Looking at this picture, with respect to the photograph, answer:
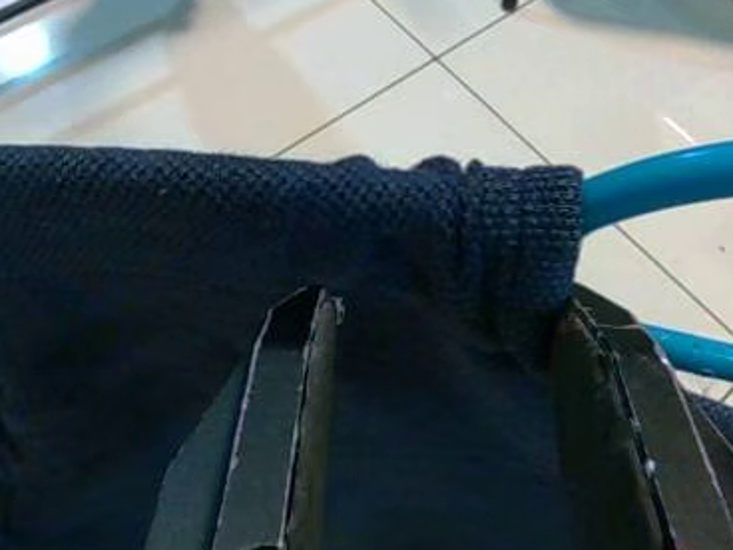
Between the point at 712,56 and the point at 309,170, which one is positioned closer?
the point at 309,170

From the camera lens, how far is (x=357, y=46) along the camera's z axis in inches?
40.28

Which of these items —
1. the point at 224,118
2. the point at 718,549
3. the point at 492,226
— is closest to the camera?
the point at 718,549

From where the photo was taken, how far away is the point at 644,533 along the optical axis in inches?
2.85

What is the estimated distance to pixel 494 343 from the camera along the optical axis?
0.359 feet

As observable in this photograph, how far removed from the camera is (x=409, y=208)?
96 millimetres

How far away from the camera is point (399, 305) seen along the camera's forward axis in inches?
4.34

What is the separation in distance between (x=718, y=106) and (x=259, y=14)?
0.634 metres

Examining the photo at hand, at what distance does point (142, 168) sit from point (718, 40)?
1.200 m

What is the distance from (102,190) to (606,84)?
104.6cm

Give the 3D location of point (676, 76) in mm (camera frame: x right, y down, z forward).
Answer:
(431, -276, 1082)

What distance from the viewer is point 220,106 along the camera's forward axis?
0.959 meters

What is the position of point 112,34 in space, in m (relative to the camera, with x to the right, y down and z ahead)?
(-0.320, -0.303, 0.990)

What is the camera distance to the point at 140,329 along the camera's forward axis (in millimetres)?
134

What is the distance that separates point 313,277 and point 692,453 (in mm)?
49

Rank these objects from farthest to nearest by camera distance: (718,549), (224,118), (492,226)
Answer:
(224,118) > (492,226) > (718,549)

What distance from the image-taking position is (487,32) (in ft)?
3.484

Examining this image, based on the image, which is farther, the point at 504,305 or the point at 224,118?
the point at 224,118

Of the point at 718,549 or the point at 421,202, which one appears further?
the point at 421,202

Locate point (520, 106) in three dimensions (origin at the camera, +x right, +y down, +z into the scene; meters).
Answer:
(0.200, -0.219, 1.019)

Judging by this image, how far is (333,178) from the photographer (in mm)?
97

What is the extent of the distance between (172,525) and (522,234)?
0.048m

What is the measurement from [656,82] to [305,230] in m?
1.087
